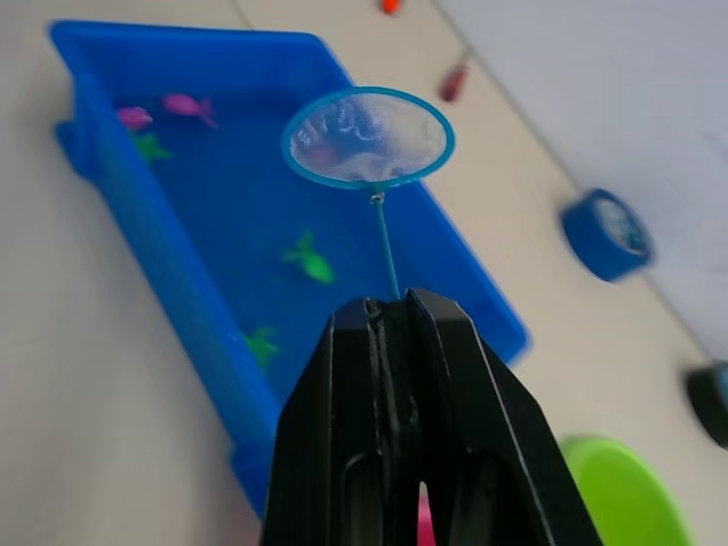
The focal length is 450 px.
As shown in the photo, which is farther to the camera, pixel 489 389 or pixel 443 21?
pixel 443 21

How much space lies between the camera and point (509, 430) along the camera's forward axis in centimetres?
5.9

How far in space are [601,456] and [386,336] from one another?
36.9 centimetres

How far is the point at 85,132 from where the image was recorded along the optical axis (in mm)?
245

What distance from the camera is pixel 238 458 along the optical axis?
9.45 inches

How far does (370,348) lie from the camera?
0.221 ft

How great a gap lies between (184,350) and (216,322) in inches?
2.50

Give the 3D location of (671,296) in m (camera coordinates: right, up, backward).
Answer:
(0.440, -0.038, -0.630)

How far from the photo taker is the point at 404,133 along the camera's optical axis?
20.3cm

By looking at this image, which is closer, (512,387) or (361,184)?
(512,387)

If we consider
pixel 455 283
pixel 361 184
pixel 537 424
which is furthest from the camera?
pixel 455 283

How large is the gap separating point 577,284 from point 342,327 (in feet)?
1.714

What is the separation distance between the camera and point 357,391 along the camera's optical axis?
0.200 feet

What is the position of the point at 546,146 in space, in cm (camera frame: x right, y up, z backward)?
(27.2, 18.4, -66.2)

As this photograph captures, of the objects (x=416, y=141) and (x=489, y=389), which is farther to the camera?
(x=416, y=141)

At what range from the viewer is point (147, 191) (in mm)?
221

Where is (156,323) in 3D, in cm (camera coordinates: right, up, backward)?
(-12.0, -3.1, -25.6)

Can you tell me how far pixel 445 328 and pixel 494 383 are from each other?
1.1cm

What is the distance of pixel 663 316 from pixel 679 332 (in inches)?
1.27

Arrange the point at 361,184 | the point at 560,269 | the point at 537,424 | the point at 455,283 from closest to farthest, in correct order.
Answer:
the point at 537,424 < the point at 361,184 < the point at 455,283 < the point at 560,269

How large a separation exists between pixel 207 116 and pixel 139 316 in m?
0.153

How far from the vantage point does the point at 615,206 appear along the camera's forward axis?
594mm

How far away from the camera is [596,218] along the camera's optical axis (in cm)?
54.5
